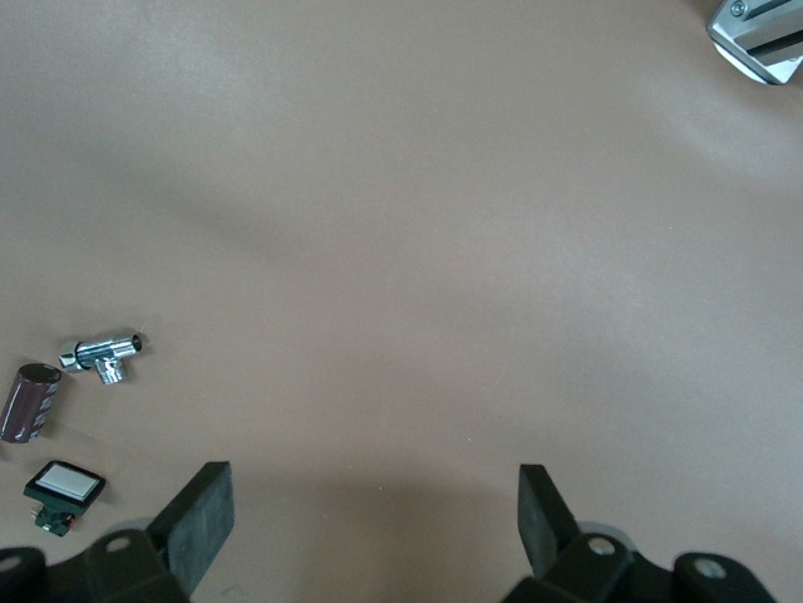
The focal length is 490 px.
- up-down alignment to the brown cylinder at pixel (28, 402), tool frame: 36 millimetres down
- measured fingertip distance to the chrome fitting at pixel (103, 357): 329 millimetres
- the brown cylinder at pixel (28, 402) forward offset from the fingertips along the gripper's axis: 226 millimetres
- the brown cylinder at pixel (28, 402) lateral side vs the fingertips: left
